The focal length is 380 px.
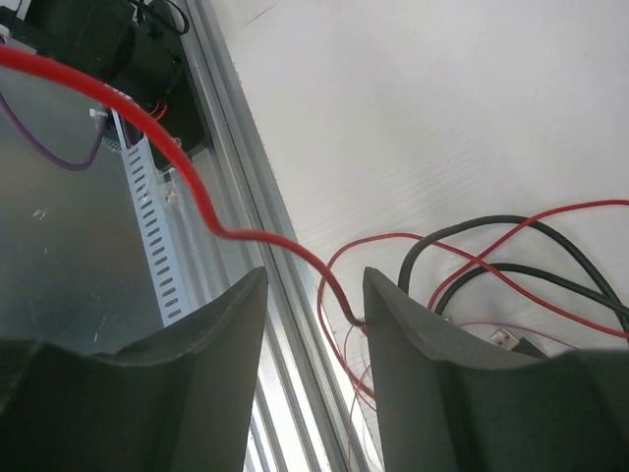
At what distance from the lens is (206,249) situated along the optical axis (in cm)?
37.1

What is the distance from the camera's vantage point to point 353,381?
0.301 m

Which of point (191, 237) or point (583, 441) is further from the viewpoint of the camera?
point (191, 237)

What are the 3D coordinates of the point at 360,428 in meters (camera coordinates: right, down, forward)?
(0.034, 0.145, 0.295)

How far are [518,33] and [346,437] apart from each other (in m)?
0.334

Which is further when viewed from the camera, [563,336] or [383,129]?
[383,129]

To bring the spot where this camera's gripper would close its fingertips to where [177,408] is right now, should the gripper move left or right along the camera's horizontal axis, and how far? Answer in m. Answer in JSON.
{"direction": "left", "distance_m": 0.019}

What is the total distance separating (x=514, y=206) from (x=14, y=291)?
22.66 inches

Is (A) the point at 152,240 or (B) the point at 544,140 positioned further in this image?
(A) the point at 152,240

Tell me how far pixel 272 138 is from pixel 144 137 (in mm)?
160

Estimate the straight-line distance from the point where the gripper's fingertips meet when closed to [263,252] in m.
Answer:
0.205

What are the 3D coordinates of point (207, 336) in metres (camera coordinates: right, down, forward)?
(-0.024, 0.021, 0.085)

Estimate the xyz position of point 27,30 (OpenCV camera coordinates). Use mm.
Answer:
(-209, -152, 276)

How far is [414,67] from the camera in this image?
31.2 cm

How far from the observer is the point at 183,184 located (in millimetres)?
390

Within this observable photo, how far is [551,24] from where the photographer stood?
275 mm

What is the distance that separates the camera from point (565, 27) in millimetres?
271

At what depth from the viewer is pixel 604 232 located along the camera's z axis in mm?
247

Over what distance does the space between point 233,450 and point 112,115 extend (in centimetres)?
46.8

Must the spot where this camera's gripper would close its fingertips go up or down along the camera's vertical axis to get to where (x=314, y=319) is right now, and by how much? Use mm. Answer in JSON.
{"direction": "down", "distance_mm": 48}

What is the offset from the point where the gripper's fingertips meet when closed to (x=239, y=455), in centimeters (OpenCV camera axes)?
(-1.9, 3.9, -4.9)

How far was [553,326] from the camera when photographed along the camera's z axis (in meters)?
0.251

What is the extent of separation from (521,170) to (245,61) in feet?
0.911

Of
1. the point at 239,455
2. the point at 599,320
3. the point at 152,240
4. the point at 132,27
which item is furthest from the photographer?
the point at 152,240

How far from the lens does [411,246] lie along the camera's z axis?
295mm

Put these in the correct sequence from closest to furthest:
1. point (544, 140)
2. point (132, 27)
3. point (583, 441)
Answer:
point (583, 441)
point (544, 140)
point (132, 27)

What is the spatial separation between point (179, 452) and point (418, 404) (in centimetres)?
4.3
